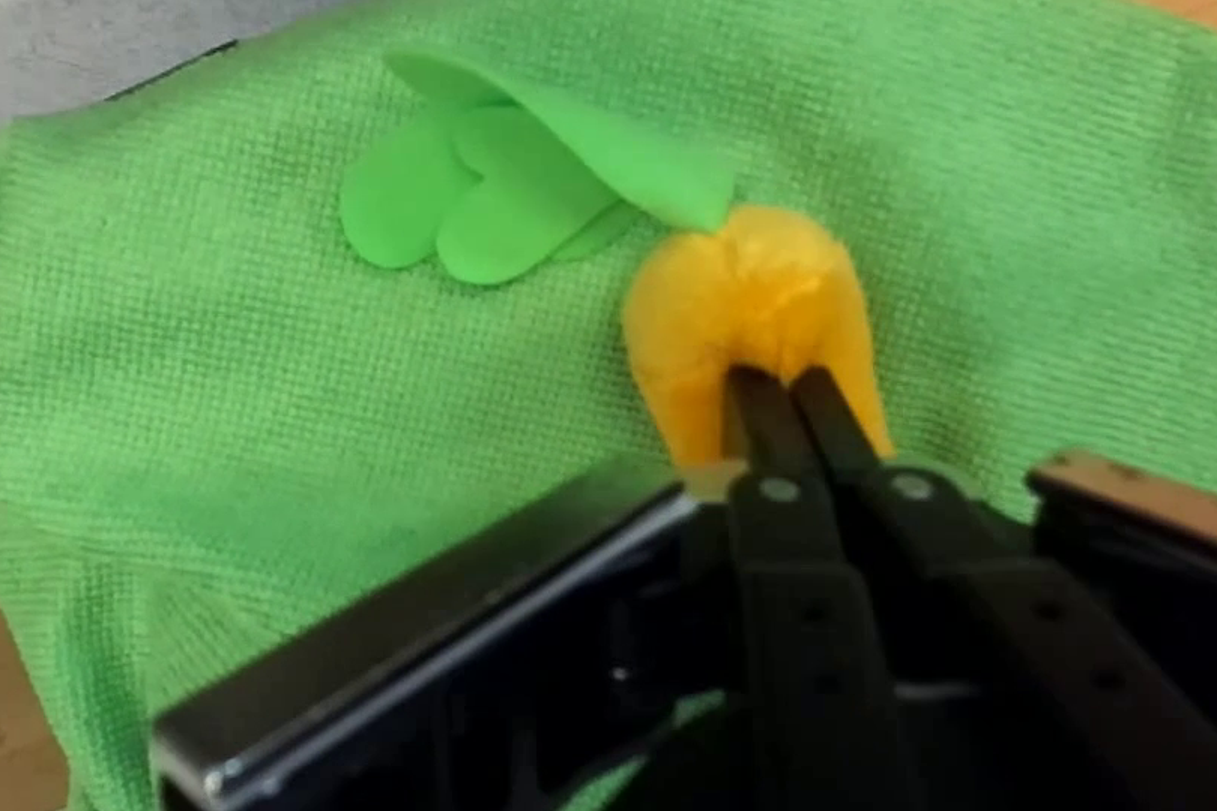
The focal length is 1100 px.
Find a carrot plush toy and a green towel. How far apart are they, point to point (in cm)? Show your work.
Carrot plush toy: pixel (751, 299), depth ≈ 17.0 cm
Green towel: pixel (293, 382), depth ≈ 19.8 cm
Gap in the image plane ≈ 8.0 cm
Depth gap = 19.8 - 17.0 = 2.8 cm
Straight-line distance = √(gap in the image plane² + depth gap²) = √(8.0² + 2.8²) = 8.5 cm
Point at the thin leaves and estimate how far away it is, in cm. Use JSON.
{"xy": [519, 209], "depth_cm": 19.2}
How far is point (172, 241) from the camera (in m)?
0.195
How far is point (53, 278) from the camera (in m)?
0.195
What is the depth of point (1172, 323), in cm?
19.6
